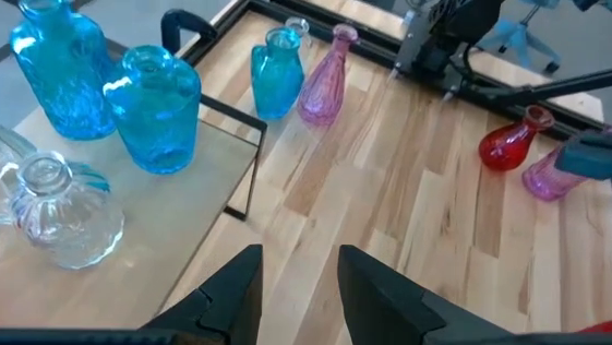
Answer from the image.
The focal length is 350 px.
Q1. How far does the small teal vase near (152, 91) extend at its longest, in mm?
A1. approximately 98 mm

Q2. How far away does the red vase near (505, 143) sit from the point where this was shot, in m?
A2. approximately 0.544 m

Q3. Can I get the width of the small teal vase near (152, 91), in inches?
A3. approximately 2.5 in

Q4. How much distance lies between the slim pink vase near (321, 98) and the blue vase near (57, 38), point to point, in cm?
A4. approximately 36.8 cm

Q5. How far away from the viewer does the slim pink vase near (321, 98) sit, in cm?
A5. approximately 53.6 cm

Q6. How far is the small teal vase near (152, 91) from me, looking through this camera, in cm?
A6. approximately 24.4 cm

